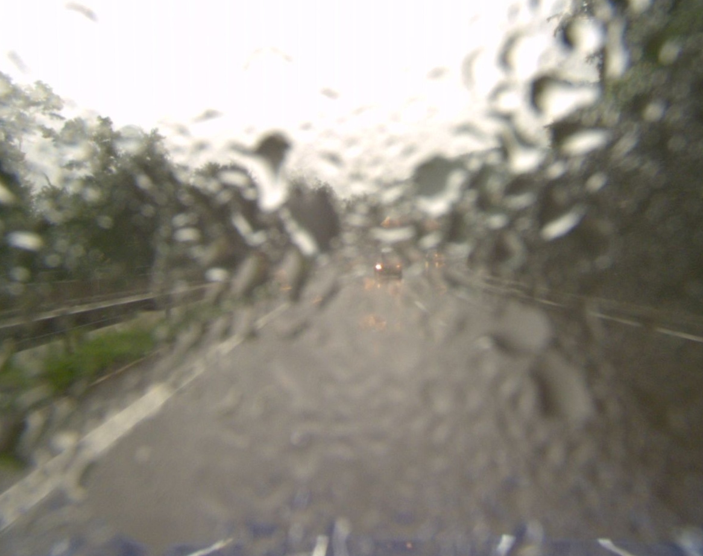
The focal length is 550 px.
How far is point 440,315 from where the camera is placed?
14.8 metres

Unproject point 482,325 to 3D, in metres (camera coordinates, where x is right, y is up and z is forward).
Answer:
(2.86, -1.06, 12.56)

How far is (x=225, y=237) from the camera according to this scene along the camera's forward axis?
53.8 metres

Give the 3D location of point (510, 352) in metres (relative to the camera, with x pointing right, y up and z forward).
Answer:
(2.55, -1.20, 9.19)

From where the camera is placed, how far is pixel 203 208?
54.5 metres

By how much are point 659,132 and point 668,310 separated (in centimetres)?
556

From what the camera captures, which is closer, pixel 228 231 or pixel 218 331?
pixel 218 331

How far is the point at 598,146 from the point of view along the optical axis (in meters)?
20.7

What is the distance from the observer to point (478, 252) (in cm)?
4669

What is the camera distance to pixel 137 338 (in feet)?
31.8

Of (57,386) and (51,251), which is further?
(51,251)

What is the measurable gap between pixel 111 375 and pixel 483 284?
22.7 metres

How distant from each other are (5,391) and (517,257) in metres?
25.7

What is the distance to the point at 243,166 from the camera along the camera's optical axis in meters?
70.8

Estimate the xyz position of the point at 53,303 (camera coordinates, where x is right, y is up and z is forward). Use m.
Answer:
(-11.03, -0.93, 19.63)

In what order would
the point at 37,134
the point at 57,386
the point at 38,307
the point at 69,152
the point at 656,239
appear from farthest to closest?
1. the point at 69,152
2. the point at 37,134
3. the point at 38,307
4. the point at 656,239
5. the point at 57,386

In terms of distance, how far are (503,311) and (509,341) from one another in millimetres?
5171

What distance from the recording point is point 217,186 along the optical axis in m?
66.8

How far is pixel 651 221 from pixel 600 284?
2745mm

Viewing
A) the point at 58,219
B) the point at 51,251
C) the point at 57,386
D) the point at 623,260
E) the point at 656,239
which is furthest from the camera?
the point at 58,219

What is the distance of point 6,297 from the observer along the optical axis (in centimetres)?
1706

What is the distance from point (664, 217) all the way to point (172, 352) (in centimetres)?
1260

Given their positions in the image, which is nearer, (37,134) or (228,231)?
(37,134)
